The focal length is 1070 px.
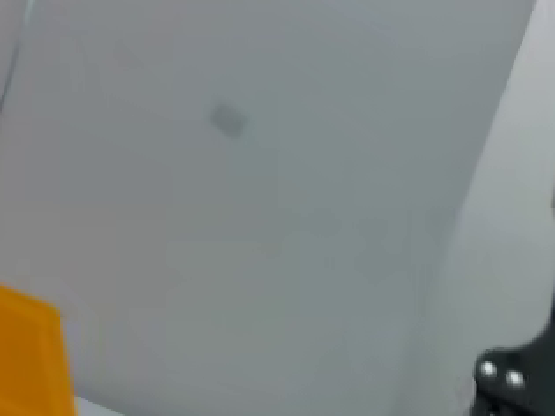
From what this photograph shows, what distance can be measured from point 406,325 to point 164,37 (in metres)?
0.31

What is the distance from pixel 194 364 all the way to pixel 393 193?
0.22m

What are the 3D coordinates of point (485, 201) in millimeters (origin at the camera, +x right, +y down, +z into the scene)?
(443, -10, 2397)

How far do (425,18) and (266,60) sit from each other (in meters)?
0.13

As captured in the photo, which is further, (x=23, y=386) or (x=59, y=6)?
(x=59, y=6)

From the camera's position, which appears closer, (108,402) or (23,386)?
(23,386)

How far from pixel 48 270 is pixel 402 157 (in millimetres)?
312

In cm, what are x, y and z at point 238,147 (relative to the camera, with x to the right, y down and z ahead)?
(-3.2, -5.1, 90.2)

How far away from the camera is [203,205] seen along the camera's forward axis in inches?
35.60

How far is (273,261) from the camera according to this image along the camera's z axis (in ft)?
2.94

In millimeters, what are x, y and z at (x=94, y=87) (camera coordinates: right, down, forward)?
(-156, -103, 915)

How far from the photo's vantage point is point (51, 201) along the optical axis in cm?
91.7

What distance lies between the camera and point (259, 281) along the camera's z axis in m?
0.90

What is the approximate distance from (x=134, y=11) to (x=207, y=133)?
119 mm

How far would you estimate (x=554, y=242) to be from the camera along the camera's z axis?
2.39 m

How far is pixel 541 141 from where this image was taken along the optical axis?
238.5 centimetres

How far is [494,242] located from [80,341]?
1.62 m

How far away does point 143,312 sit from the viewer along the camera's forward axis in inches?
35.69

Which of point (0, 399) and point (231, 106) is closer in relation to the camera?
point (0, 399)

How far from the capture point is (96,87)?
91.5 centimetres

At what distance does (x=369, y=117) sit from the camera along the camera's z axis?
0.89 m
